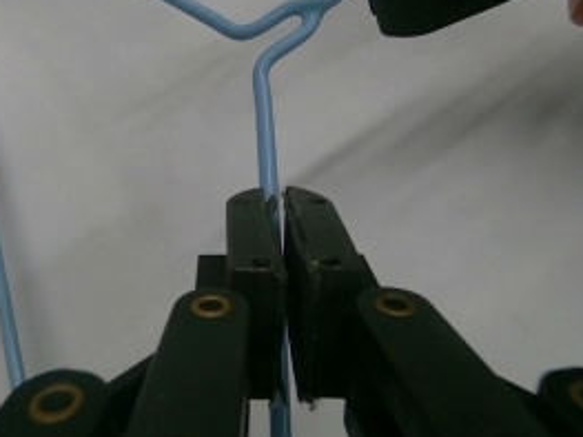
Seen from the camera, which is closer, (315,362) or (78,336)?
(315,362)

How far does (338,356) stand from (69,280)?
111mm

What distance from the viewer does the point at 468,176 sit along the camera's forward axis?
0.619 feet

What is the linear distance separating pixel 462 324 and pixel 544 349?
2.6cm

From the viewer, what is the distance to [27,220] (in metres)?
0.155

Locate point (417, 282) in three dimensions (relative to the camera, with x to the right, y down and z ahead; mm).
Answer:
(41, 21, 168)

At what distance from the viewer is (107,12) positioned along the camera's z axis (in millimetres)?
200

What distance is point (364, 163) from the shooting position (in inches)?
7.28

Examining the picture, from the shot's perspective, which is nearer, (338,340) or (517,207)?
(338,340)

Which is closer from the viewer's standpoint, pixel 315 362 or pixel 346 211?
pixel 315 362

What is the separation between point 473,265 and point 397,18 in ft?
0.292

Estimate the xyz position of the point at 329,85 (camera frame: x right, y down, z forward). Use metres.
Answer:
(0.015, -0.054, 0.198)

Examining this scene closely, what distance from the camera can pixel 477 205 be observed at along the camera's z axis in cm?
18.4

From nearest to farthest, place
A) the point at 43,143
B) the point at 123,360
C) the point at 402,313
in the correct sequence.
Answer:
the point at 402,313 → the point at 123,360 → the point at 43,143

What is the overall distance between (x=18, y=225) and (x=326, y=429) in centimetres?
11.9

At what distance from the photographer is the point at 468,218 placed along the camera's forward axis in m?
0.181

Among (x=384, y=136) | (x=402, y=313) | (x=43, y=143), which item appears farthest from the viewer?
(x=384, y=136)

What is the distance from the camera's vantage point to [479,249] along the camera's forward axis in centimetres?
17.6

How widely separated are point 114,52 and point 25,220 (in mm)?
81

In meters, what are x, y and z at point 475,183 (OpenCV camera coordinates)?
(0.067, -0.013, 0.188)

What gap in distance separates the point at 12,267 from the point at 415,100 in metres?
0.164

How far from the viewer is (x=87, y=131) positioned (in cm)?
17.3

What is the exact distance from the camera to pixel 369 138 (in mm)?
190
